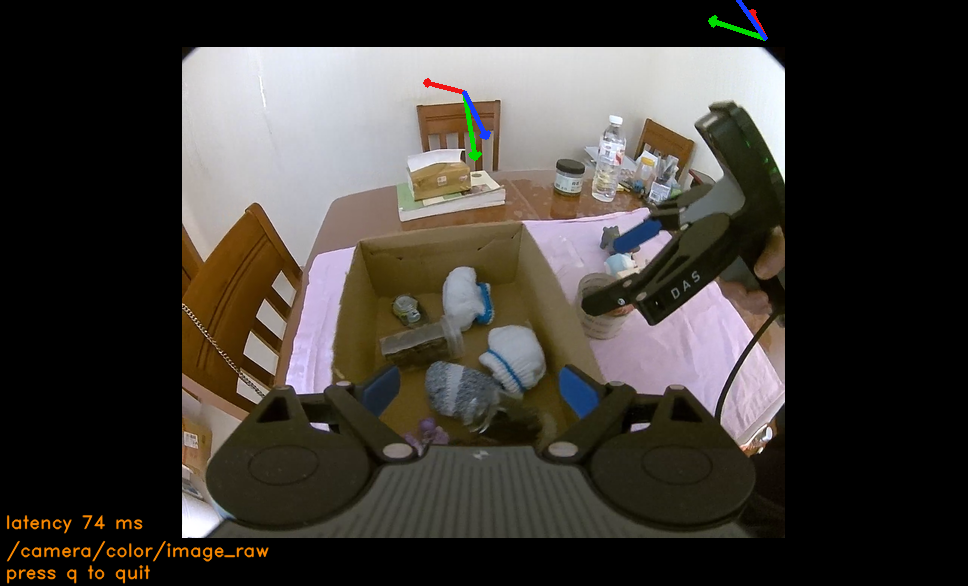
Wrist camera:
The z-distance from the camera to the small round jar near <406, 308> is 14.8 inches.
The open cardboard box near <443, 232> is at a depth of 13.5 inches.
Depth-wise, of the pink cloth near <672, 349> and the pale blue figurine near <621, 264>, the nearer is the pink cloth.
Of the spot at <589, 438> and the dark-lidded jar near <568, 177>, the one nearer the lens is the spot at <589, 438>.
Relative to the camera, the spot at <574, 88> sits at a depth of 42.9 inches.
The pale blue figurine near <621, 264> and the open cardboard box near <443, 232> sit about 10.9 inches from each other.
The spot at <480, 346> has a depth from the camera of 13.8 inches.
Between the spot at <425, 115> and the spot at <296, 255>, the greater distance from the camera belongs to the spot at <296, 255>.
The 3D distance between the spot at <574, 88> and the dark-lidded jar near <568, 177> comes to 38.6 inches.
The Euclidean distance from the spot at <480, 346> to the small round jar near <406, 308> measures 4.5 inches.
